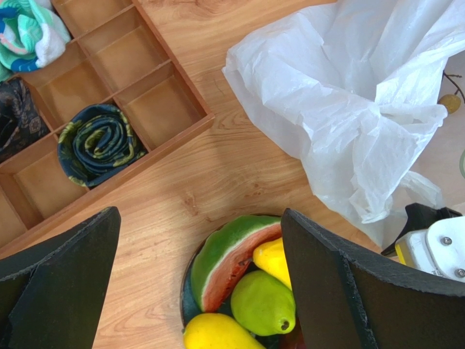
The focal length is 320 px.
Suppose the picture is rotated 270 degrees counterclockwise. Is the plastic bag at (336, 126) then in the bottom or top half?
bottom
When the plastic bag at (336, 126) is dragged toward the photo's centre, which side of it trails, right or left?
right
